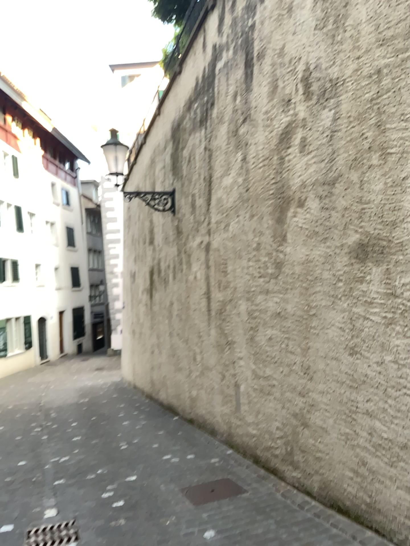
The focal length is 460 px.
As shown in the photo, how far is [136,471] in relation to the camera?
4.38 m

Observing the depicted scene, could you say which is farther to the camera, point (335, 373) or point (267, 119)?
point (267, 119)

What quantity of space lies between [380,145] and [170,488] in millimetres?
3177

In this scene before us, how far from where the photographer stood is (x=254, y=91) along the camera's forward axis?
4.41 metres

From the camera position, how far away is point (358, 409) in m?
2.80

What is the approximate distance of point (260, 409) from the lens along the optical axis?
422 centimetres

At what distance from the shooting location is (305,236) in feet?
11.2

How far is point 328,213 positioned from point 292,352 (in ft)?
3.82

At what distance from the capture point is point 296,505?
3.29m

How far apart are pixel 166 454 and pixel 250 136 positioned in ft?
10.9

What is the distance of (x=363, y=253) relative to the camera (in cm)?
276

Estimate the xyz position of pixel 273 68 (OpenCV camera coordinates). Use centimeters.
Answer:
(60, -173, 399)

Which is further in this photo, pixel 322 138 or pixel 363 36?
pixel 322 138

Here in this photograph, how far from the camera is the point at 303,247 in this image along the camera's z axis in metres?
3.44

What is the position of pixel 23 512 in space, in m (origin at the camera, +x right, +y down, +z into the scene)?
(-1.53, 2.08, 3.89)

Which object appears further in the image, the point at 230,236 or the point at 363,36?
the point at 230,236

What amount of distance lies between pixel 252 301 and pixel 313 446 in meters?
1.49

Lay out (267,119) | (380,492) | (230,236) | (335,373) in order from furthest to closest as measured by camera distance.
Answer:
(230,236), (267,119), (335,373), (380,492)

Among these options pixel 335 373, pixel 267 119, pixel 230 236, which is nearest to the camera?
pixel 335 373

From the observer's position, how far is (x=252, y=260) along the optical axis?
4.39 metres

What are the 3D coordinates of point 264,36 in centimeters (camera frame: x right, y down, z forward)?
(56, -212, 422)

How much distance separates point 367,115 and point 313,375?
5.89ft

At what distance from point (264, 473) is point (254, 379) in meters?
0.81
